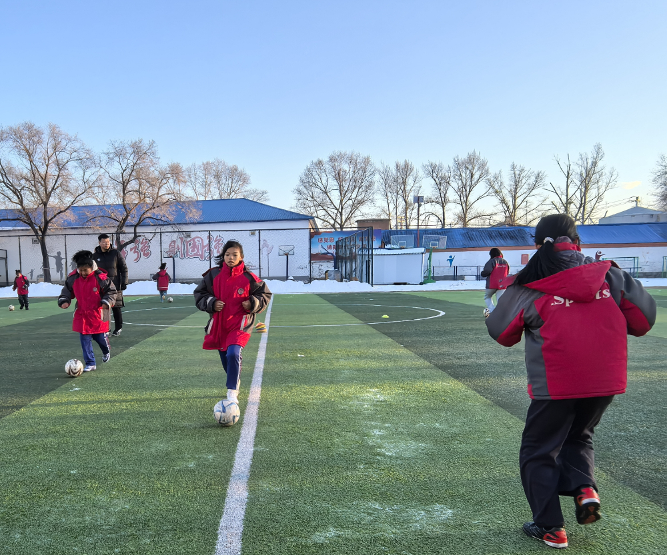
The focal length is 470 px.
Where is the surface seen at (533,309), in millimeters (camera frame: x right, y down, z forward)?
(1052, 169, 2449)

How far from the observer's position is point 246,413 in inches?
191

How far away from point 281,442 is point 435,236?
140 feet

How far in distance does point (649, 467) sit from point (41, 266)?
4400cm

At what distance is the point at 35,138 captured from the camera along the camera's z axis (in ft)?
108

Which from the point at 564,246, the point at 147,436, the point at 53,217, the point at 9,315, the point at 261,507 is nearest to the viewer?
the point at 564,246

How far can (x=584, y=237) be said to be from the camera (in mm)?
44562

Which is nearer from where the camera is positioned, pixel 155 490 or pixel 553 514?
pixel 553 514

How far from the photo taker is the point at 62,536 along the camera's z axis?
2607 mm

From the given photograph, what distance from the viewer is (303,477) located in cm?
330

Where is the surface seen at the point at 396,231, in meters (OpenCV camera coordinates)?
(6.25, -4.56, 46.12)

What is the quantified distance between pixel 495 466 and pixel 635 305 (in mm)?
1704

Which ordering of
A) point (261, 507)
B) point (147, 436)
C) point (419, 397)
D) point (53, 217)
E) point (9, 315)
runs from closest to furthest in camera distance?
point (261, 507) < point (147, 436) < point (419, 397) < point (9, 315) < point (53, 217)

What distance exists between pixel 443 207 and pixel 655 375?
2307 inches

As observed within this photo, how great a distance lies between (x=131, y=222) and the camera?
41.0m

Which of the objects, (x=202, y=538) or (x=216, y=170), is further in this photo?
(x=216, y=170)

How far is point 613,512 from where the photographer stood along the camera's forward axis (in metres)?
2.79

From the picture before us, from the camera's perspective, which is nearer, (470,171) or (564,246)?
(564,246)

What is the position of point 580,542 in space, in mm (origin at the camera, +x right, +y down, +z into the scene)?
(1328, 1423, 2500)

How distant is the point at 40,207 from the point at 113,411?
35.5 metres

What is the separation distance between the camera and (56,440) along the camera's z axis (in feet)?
13.5

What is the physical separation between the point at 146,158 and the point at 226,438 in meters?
36.0

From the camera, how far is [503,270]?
449 inches
